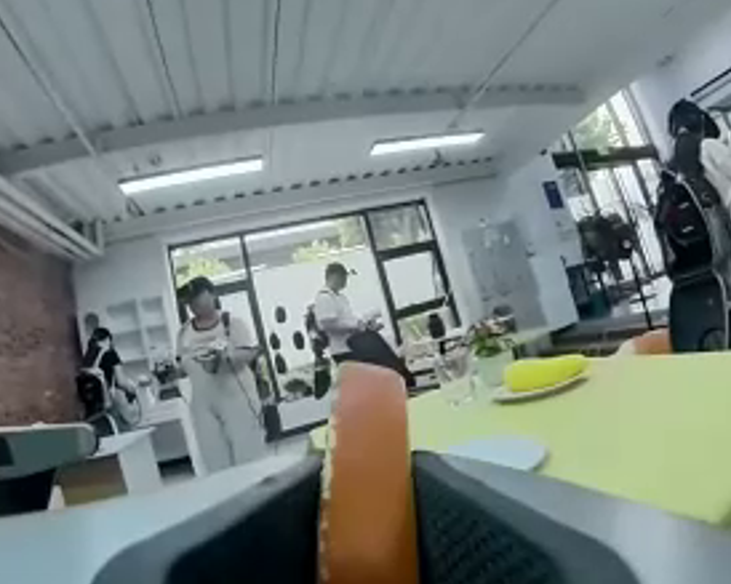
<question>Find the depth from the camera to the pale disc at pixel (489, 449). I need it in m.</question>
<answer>Close to 0.499 meters.</answer>
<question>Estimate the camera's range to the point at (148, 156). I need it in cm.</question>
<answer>Estimated at 321.0 centimeters.</answer>
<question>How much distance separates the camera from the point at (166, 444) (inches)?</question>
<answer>Roughly 160.4 inches.</answer>
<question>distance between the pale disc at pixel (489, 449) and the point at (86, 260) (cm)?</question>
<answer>Estimated: 513.5 centimeters.</answer>
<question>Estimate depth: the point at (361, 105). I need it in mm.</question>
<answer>About 3174 millimeters from the camera.</answer>
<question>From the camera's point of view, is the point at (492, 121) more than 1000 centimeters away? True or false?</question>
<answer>false</answer>
